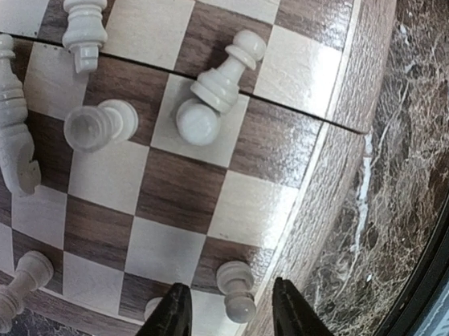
fingertips → the white pawn at [235, 279] (meters):
0.011
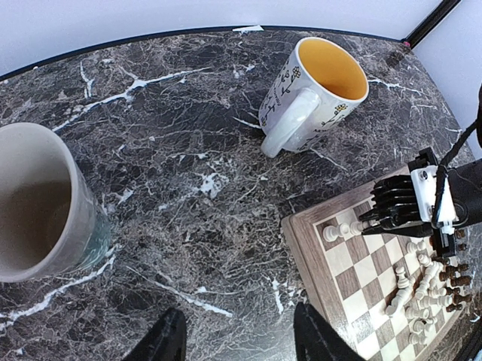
fingertips → the mug at [305, 97] (meters):
0.187
